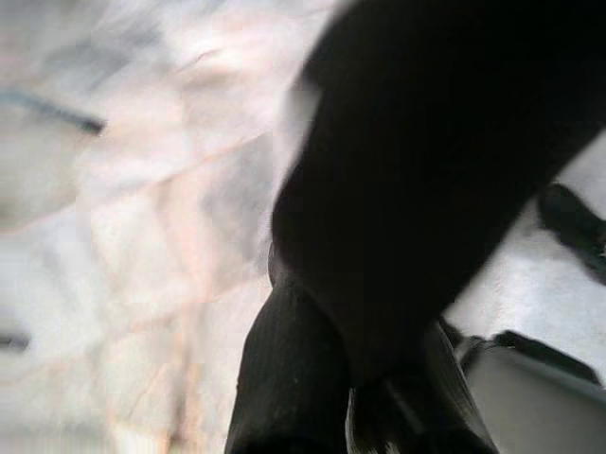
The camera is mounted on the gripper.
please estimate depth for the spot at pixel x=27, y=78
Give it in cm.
~83.6cm
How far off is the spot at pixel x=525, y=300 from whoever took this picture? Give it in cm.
~59.9cm
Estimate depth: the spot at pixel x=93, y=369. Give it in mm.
~736mm
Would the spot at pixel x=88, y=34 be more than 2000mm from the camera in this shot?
no
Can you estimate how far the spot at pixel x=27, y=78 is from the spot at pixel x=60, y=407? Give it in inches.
~27.3in
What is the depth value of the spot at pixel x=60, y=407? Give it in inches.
~29.5in
